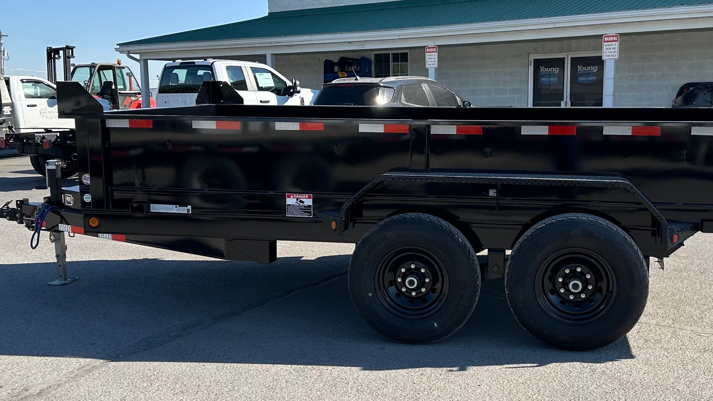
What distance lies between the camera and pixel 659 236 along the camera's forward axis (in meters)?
4.82

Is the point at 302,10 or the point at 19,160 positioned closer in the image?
the point at 19,160

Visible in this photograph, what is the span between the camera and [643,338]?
5029 mm

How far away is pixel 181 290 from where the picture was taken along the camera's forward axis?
6.75 metres

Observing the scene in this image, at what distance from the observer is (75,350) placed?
5.15m

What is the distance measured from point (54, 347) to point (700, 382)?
4.10 metres

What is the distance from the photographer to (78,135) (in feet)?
18.8

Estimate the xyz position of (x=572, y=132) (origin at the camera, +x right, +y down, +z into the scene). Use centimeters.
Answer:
(140, -44, 485)

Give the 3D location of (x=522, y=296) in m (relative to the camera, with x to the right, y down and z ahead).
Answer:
(1.05, 0.61, 4.75)

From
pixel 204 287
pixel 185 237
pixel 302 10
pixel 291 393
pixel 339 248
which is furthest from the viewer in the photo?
pixel 302 10

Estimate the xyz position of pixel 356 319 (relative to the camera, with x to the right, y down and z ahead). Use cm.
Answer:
(0, 89, 570)

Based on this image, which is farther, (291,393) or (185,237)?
(185,237)

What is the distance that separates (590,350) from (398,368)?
1.25 m

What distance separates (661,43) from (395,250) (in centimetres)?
1610

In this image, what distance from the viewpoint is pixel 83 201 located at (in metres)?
5.88

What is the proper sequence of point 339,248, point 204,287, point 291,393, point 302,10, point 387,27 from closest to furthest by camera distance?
point 291,393 → point 204,287 → point 339,248 → point 387,27 → point 302,10

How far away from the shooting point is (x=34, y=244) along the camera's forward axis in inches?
273

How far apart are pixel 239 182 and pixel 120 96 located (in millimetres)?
15387

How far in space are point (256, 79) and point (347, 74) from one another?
27.4 ft

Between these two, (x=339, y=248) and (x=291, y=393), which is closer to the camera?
(x=291, y=393)

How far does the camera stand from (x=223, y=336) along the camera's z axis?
534cm

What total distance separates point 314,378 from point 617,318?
1.89 metres

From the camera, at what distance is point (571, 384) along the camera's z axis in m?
4.25
